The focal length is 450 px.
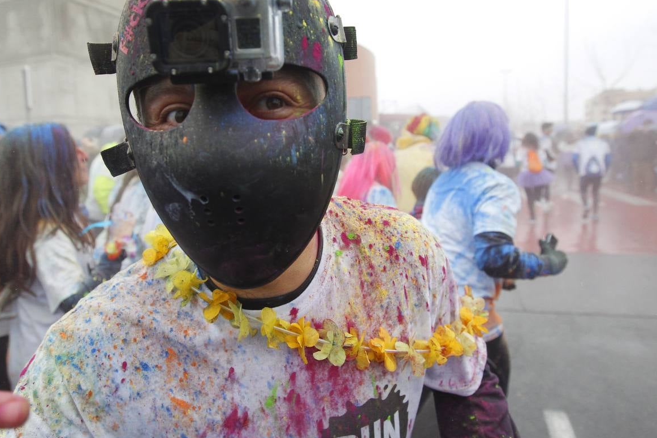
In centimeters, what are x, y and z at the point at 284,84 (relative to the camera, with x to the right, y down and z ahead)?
(-9, -28, 94)

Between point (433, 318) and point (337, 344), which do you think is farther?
point (433, 318)

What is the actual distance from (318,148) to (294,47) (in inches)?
8.3

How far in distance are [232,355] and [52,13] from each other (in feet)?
37.3

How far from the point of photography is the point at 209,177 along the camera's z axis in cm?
84

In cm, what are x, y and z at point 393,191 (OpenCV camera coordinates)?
(61, -26, 424)

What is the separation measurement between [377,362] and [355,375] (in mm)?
64

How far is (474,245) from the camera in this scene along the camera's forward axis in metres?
2.54

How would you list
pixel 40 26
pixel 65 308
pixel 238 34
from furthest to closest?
pixel 40 26 → pixel 65 308 → pixel 238 34

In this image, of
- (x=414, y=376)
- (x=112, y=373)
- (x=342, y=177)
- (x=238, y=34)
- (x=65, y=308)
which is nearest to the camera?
(x=238, y=34)

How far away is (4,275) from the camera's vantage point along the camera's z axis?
7.68 ft

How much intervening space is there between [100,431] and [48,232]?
177 centimetres

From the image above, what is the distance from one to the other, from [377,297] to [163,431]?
22.9 inches

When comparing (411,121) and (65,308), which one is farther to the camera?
(411,121)

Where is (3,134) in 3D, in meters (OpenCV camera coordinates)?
(-2.09, -0.54, 2.85)

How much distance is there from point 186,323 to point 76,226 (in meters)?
1.87

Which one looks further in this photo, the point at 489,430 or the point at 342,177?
the point at 342,177

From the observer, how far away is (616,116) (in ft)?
67.5

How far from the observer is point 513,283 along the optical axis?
282 cm

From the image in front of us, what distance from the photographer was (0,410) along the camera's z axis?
0.50 meters

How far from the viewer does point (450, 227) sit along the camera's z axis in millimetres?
2629

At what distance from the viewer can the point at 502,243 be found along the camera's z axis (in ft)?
7.75

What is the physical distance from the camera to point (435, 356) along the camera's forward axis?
4.04 feet
